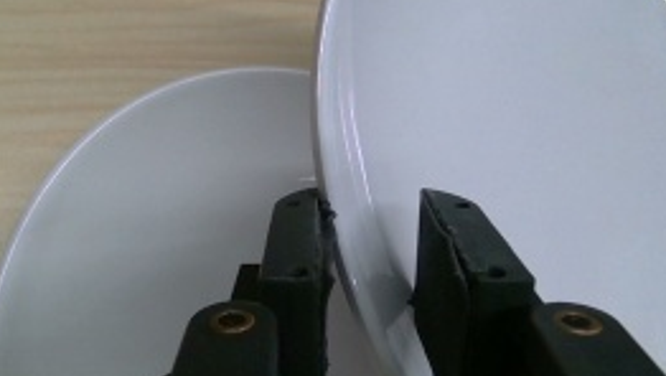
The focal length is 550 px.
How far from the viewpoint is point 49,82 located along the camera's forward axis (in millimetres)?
175

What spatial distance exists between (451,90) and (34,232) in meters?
0.118

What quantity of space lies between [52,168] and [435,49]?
11.8 cm

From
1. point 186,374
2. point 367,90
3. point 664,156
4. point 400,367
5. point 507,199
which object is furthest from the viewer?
point 664,156

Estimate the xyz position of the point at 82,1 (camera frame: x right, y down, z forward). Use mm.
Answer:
(-90, -67, 199)

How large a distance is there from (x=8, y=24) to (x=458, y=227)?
6.50 inches

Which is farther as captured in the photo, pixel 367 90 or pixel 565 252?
pixel 565 252

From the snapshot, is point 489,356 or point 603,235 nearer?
point 489,356

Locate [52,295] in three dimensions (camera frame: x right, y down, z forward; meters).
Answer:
(-0.067, 0.026, 0.129)

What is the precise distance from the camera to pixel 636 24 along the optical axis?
0.207 meters

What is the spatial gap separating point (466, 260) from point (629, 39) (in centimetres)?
16.7

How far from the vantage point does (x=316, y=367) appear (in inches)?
3.04

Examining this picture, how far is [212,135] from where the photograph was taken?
0.177 m

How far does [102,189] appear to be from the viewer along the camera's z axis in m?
0.146

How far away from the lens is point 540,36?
18.7 centimetres

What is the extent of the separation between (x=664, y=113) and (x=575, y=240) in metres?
0.069

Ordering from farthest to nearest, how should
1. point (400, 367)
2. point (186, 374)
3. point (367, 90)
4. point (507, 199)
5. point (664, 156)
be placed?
1. point (664, 156)
2. point (507, 199)
3. point (367, 90)
4. point (400, 367)
5. point (186, 374)

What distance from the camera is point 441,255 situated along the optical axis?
0.087 meters

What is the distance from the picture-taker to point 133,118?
0.155 m

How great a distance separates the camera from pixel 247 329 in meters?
0.069

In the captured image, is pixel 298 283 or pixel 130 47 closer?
pixel 298 283

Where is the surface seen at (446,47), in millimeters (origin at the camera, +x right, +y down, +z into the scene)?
(34, -42, 167)

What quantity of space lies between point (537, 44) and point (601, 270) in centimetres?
7.7
